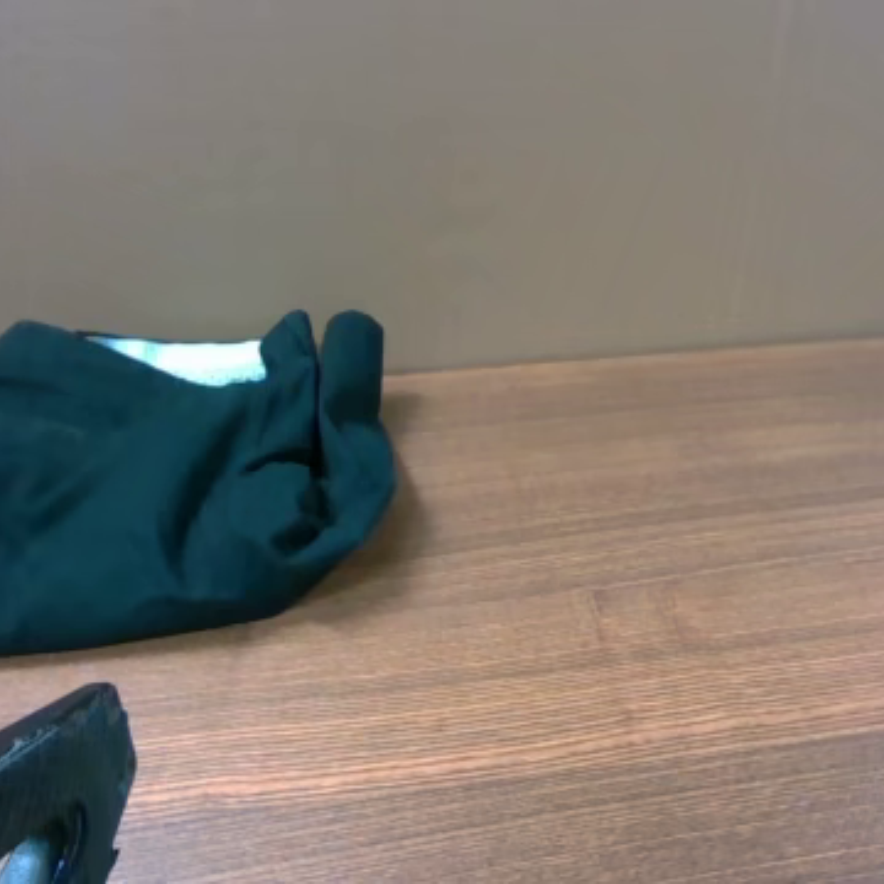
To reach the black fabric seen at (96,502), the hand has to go left.
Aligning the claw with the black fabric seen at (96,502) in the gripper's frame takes 21.3 cm to the left and 12.9 cm down.
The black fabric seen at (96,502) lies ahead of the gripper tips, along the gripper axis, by 27.3 cm.
